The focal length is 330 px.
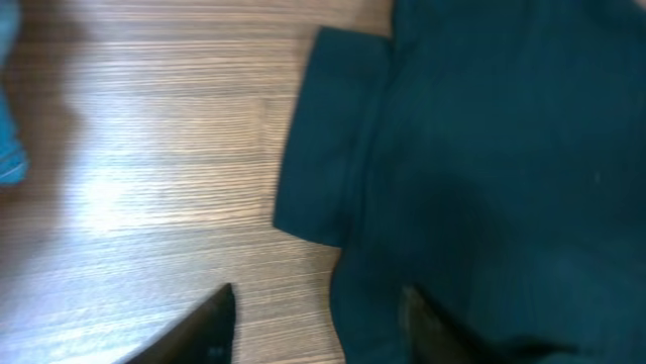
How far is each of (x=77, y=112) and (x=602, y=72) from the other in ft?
1.48

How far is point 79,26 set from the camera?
0.23 metres

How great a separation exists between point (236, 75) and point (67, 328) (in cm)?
22.5

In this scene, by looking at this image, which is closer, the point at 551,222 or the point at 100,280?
the point at 100,280

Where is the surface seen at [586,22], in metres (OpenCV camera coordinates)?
(0.250, -0.152, 0.308)

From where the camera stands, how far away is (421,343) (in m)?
0.08

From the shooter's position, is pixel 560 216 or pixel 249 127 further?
pixel 560 216

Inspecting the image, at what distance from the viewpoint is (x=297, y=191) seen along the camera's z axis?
0.27m

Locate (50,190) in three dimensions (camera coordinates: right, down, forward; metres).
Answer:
(-0.193, 0.005, 0.229)

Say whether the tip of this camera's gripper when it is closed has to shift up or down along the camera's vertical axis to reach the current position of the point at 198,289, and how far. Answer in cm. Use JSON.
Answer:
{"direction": "down", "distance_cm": 5.1}

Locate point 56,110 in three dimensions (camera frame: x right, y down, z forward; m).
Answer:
(-0.188, -0.051, 0.227)

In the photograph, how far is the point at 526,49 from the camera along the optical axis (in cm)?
29.9

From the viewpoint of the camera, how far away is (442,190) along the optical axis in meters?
0.29

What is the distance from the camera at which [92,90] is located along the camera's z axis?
23.2 cm

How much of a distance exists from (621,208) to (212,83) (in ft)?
1.27

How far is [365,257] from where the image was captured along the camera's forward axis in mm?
275

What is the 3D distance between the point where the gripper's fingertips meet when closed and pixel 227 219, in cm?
18.3

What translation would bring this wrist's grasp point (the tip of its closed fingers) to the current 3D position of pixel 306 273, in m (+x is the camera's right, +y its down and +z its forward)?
(-0.014, 0.044, 0.187)

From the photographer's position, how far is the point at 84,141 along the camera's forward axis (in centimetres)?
23.3

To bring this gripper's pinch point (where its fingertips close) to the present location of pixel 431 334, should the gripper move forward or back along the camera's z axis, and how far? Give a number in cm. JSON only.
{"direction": "back", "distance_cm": 2.5}

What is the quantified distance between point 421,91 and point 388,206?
103 millimetres

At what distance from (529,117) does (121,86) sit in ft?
1.12

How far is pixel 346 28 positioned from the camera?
0.910 ft

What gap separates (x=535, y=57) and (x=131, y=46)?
342mm

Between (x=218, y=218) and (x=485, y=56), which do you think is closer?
(x=218, y=218)
